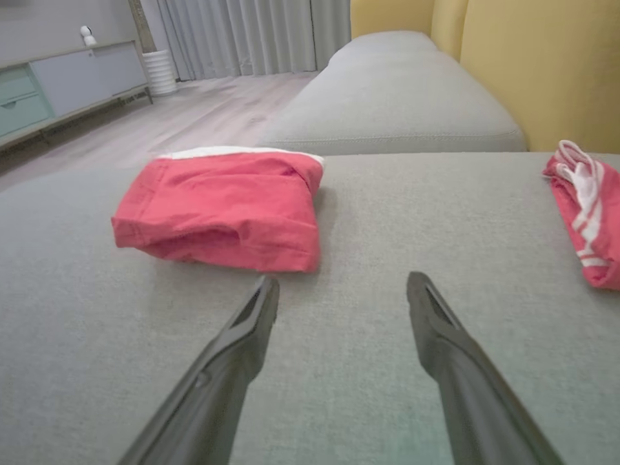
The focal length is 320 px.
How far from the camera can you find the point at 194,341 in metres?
0.212

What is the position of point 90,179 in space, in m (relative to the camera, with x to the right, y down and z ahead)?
(-0.323, -0.077, 0.499)

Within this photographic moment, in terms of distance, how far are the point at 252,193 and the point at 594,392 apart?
25.6 centimetres

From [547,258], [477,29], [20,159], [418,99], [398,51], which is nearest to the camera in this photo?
[547,258]

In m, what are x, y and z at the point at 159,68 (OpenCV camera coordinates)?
(-1.440, -1.573, 3.272)

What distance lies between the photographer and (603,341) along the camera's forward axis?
0.167 metres

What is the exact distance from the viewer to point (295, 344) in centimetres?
19.9

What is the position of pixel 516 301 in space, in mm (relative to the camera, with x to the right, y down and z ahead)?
(138, 46, 197)

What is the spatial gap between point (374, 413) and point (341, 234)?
15.1cm

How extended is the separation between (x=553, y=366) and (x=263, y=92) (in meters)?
3.151

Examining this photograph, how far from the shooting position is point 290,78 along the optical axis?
3.413 metres

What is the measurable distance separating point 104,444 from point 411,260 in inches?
8.92

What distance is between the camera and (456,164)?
0.377 meters

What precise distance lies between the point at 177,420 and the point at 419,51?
162.2cm

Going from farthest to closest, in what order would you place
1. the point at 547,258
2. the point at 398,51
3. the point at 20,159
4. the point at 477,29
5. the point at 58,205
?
the point at 20,159
the point at 398,51
the point at 477,29
the point at 58,205
the point at 547,258

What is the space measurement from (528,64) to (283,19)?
3.459 m

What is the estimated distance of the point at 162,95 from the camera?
11.059 ft

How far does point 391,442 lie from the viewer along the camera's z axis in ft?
0.488

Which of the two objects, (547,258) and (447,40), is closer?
(547,258)

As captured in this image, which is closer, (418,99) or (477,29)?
(418,99)

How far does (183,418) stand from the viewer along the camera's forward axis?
6.1cm

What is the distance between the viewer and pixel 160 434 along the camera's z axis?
58 mm

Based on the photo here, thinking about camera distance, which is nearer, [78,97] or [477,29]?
[477,29]
